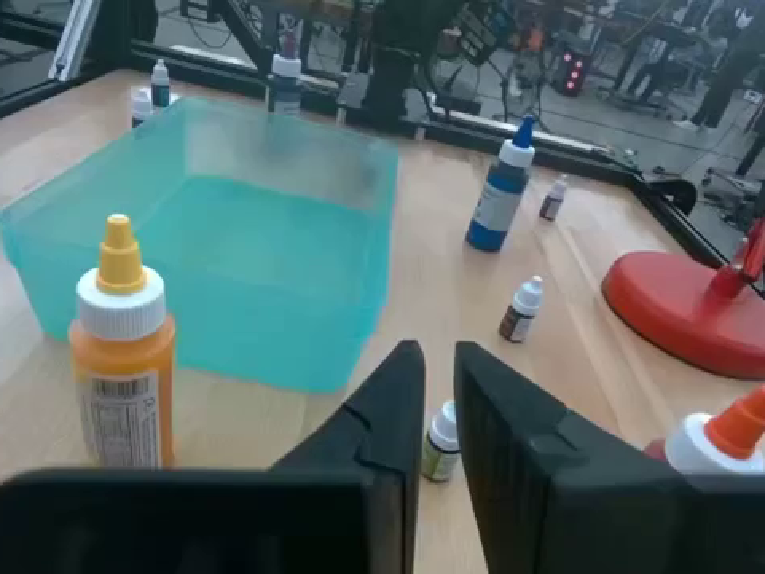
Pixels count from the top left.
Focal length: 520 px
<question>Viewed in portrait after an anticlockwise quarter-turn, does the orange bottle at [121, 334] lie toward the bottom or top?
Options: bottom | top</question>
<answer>bottom</answer>
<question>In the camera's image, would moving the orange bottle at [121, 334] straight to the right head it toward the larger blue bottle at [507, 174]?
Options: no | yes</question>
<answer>yes</answer>
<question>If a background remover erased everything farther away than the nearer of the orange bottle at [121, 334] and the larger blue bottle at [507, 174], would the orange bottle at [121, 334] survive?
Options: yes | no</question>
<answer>yes</answer>
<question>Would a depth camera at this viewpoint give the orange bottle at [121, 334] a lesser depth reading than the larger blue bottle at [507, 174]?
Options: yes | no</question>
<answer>yes</answer>
